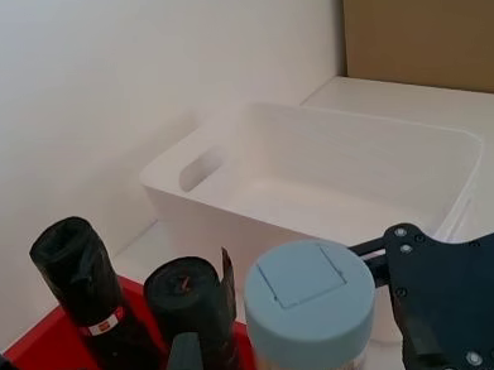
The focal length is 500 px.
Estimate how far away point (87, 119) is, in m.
0.51
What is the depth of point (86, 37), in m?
0.49
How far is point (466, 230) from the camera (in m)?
0.52
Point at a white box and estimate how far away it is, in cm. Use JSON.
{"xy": [269, 176], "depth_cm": 63.8}
